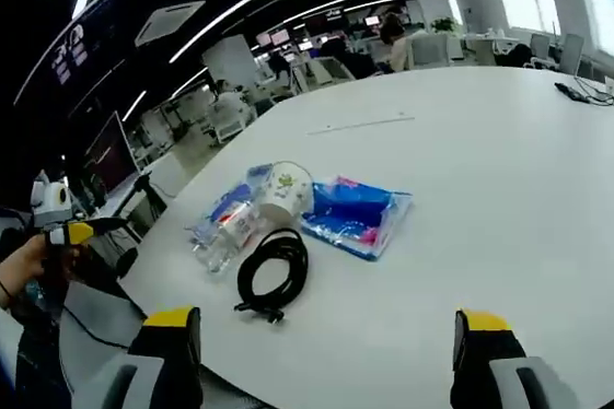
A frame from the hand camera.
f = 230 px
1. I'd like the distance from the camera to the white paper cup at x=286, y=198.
Roughly 13.0 inches
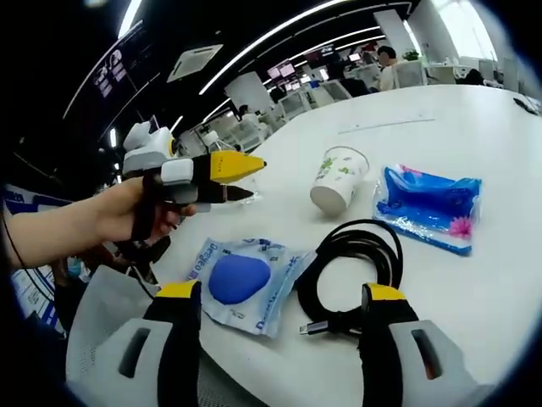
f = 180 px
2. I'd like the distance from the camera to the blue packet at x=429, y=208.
Roughly 5.8 inches
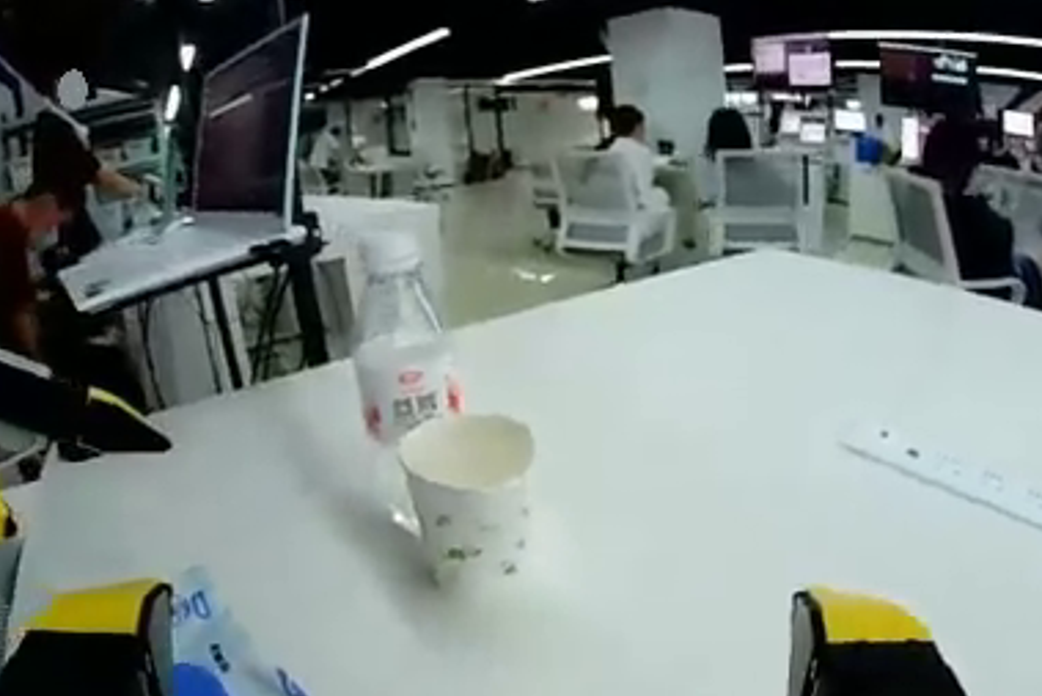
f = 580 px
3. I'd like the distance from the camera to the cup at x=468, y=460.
Roughly 11.2 inches
